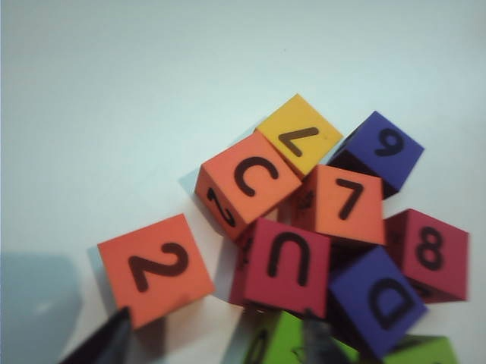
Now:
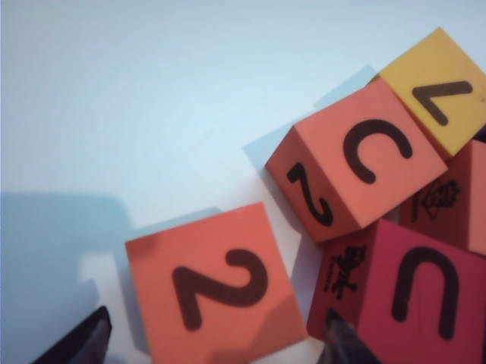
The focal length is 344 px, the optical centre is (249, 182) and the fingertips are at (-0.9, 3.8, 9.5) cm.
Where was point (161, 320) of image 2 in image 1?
[123, 287]
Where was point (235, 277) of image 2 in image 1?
[168, 260]
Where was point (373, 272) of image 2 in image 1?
[255, 250]
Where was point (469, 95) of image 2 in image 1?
[316, 136]
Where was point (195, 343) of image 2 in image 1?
[144, 300]
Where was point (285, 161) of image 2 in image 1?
[203, 187]
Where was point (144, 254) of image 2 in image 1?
[110, 250]
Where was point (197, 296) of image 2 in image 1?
[144, 272]
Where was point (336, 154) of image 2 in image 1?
[229, 180]
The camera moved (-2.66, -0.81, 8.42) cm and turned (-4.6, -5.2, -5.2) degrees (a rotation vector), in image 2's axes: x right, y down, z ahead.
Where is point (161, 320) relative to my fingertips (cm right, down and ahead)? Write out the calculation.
Same point in image 1: (123, 287)
Lens distortion: small
Without the rotation = (123, 287) rotated by (4.6, 5.2, 5.2) degrees = (152, 245)
Parallax in y = 245 - 320 = -75 px
Pixels from centre = 245 - 182 = 63 px
Depth = (focal length * move down - pixels from centre * move ahead) / parallax = (344 * (-0.81) - 63 * 8.42) / (-75) = (-278.64 - 530.46) / (-75) = -809.1 / (-75) = 10.8 cm
Right of the camera = (x - centre x) * depth / focal length = (161 - 249) * 10.8 / 344 = -2.8 cm
Down from the camera = (y - centre y) * depth / focal length = (320 - 182) * 10.8 / 344 = 4.3 cm
Offset = (right, down, depth) - fingertips = (-2.8, 4.3, 10.8) - (-0.9, 3.8, 9.5) = (-1.9, 0.5, 1.3) cm
If I closed now, would that point be between the fingertips? maybe
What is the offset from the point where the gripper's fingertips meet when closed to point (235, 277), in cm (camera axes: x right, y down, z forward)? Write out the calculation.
Same point in image 1: (168, 260)
Lens distortion: small
Without the rotation = (168, 260) rotated by (4.6, 5.2, 5.2) degrees = (196, 224)
Parallax in y = 224 - 277 = -53 px
Pixels from centre = 224 - 182 = 42 px
Depth = (focal length * move down - pixels from centre * move ahead) / parallax = (344 * (-0.81) - 42 * 8.42) / (-53) = (-278.64 - 353.64) / (-53) = -632.28 / (-53) = 11.9 cm
Right of the camera = (x - centre x) * depth / focal length = (235 - 249) * 11.9 / 344 = -0.5 cm
Down from the camera = (y - centre y) * depth / focal length = (277 - 182) * 11.9 / 344 = 3.3 cm
Offset = (right, down, depth) - fingertips = (-0.5, 3.3, 11.9) - (-0.9, 3.8, 9.5) = (0.4, -0.5, 2.4) cm
If I closed now, would that point be between the fingertips? no
